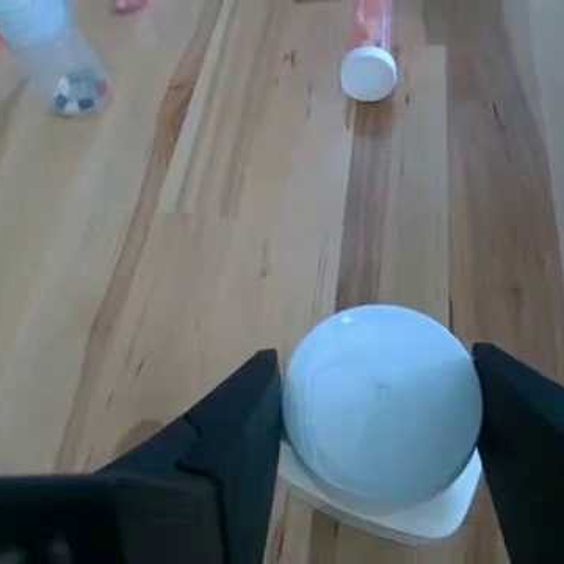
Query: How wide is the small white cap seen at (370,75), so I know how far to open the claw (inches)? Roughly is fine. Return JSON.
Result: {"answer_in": 1}
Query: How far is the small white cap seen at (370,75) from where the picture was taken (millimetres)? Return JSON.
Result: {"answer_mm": 240}
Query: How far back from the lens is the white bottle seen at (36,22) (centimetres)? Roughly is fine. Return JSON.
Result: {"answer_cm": 23}
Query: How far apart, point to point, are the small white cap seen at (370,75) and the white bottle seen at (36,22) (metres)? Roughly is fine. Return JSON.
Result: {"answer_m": 0.16}
